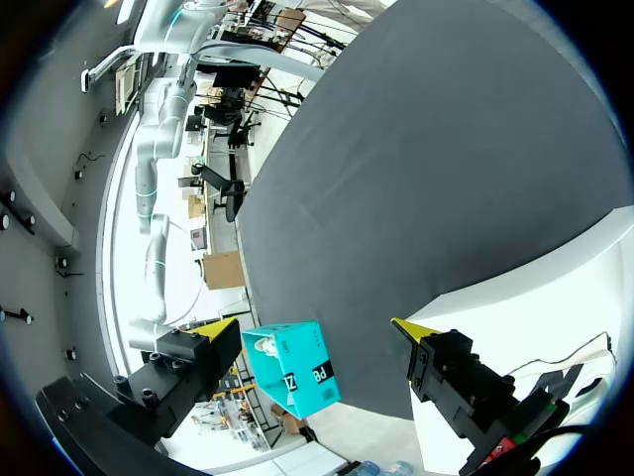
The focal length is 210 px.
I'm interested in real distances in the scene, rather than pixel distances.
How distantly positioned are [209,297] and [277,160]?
9.395 feet

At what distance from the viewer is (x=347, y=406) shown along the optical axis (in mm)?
1658

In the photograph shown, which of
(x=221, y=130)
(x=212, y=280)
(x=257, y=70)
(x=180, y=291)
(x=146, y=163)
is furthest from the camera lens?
(x=221, y=130)

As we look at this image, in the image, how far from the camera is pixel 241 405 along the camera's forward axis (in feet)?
7.37

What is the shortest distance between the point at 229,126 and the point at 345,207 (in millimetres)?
3451

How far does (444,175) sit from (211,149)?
4590 mm

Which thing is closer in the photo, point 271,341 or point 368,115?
point 368,115

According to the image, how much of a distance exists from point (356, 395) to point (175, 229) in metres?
3.53

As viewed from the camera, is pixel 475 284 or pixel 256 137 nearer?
pixel 475 284

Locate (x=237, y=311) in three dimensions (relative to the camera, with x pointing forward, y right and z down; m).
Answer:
(3.075, -1.254, 1.105)

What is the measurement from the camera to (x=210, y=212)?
3030 millimetres

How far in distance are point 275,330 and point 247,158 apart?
3.60 m

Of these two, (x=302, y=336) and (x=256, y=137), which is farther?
(x=256, y=137)

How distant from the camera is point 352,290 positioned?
486 millimetres

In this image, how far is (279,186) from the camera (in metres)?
0.75

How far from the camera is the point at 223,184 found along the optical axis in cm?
243.4

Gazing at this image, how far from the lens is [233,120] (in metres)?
2.76

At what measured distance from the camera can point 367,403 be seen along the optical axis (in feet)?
1.46

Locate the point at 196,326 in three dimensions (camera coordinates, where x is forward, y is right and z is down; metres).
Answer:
(2.322, -1.591, 1.122)

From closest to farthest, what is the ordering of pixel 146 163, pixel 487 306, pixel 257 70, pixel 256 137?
pixel 487 306 < pixel 146 163 < pixel 257 70 < pixel 256 137

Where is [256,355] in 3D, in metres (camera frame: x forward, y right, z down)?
(0.814, -0.265, 0.503)

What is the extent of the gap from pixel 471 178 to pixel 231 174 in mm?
4284

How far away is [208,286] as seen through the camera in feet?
7.73
